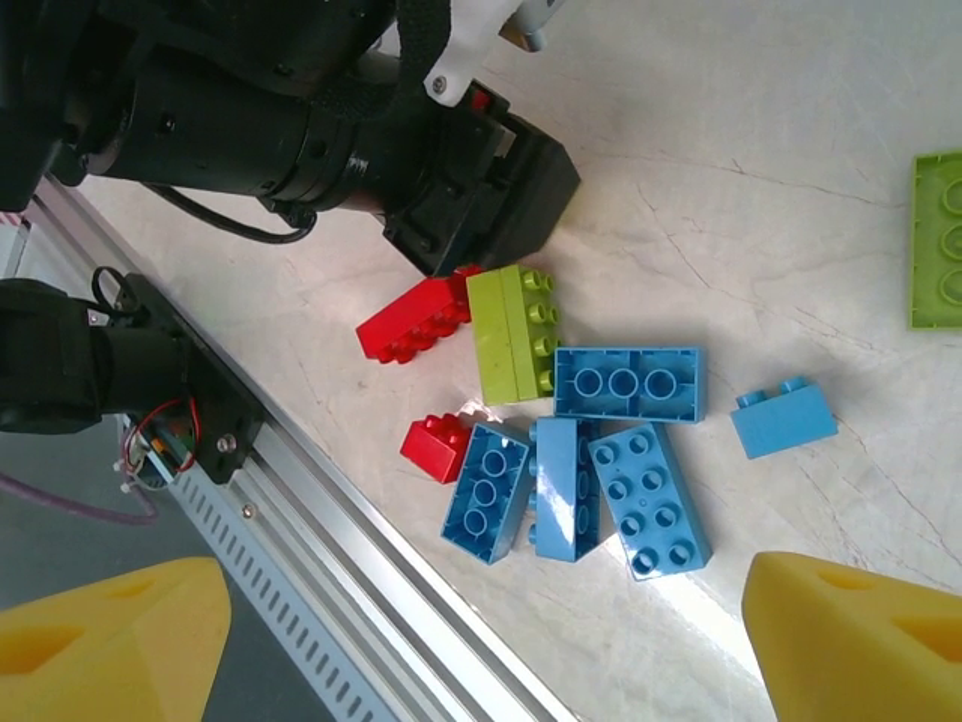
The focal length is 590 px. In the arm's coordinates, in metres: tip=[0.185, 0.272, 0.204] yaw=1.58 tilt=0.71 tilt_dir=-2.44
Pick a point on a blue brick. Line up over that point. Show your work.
Blue brick: at (636, 465)
Where the gripper would land: (695, 465)
Gap right in the image ≈ -0.021 m
Gap up in the image ≈ 0.000 m
Image right, in the arm's axes = (cos(yaw), sin(yaw)) = (cos(1.58), sin(1.58)) = (-0.009, 1.000)
Image up, in the arm's axes = (-sin(yaw), cos(yaw)) = (-1.000, -0.009)
Move = gap right · image right + gap up · image up = -0.021 · (-0.009, 1.000) + 0.000 · (-1.000, -0.009) = (0.000, -0.021) m
New position = tip + move = (0.185, 0.272) + (0.000, -0.021) = (0.185, 0.251) m
Distance to move = √(0.000² + (-0.021)²) = 0.021 m
Lined up before the move (within 0.02 m)? 0.021 ≥ 0.02, so no
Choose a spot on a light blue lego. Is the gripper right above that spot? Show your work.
Light blue lego: at (783, 421)
Where the gripper would land: (695, 465)
Gap right in the image ≈ 0.037 m
Gap up in the image ≈ 0.020 m
Image right, in the arm's axes = (cos(yaw), sin(yaw)) = (cos(1.58), sin(1.58)) = (-0.009, 1.000)
Image up, in the arm's axes = (-sin(yaw), cos(yaw)) = (-1.000, -0.009)
Move = gap right · image right + gap up · image up = 0.037 · (-0.009, 1.000) + 0.020 · (-1.000, -0.009) = (-0.020, 0.037) m
New position = tip + move = (0.185, 0.272) + (-0.020, 0.037) = (0.165, 0.309) m
Distance to move = √((-0.020)² + 0.037²) = 0.042 m
Lined up (within 0.02 m)? 0.042 ≥ 0.02, so no
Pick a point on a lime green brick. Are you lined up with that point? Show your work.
Lime green brick: at (937, 199)
Where the gripper would land: (695, 465)
Gap right in the image ≈ 0.090 m
Gap up in the image ≈ 0.100 m
Image right, in the arm's axes = (cos(yaw), sin(yaw)) = (cos(1.58), sin(1.58)) = (-0.009, 1.000)
Image up, in the arm's axes = (-sin(yaw), cos(yaw)) = (-1.000, -0.009)
Move = gap right · image right + gap up · image up = 0.090 · (-0.009, 1.000) + 0.100 · (-1.000, -0.009) = (-0.101, 0.089) m
New position = tip + move = (0.185, 0.272) + (-0.101, 0.089) = (0.084, 0.361) m
Distance to move = √((-0.101)² + 0.089²) = 0.135 m
Lined up (within 0.02 m)? 0.135 ≥ 0.02, so no
